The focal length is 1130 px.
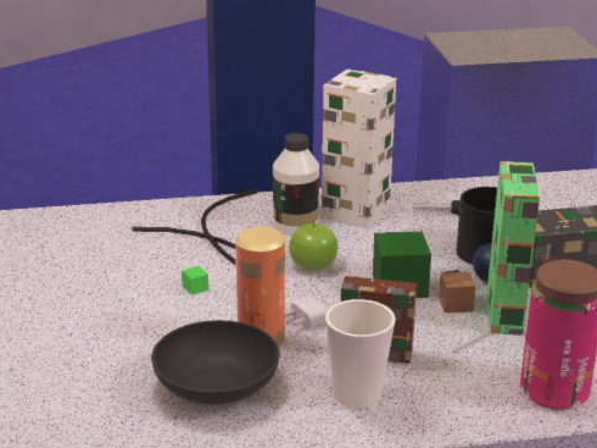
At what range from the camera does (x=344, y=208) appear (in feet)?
4.99

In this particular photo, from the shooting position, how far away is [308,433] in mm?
1125

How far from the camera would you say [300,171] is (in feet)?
4.78

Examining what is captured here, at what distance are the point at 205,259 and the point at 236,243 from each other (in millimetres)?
243

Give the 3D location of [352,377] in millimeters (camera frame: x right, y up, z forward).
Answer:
(55, -155, 1140)

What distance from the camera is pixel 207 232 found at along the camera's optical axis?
1.49m

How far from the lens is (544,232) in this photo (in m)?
1.35

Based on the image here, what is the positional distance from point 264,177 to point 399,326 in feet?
4.88

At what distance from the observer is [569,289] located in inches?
43.29

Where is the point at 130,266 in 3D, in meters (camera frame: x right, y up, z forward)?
(-0.210, -0.053, 1.421)

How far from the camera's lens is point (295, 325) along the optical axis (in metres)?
1.28

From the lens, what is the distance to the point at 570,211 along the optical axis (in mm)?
1403

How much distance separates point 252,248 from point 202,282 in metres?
0.19

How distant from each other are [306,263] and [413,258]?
13.8 cm

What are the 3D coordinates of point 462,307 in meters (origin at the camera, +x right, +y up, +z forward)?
(0.192, -0.097, 1.327)

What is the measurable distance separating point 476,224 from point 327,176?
0.730 feet

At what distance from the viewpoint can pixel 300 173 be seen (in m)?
1.46

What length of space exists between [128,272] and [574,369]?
566mm
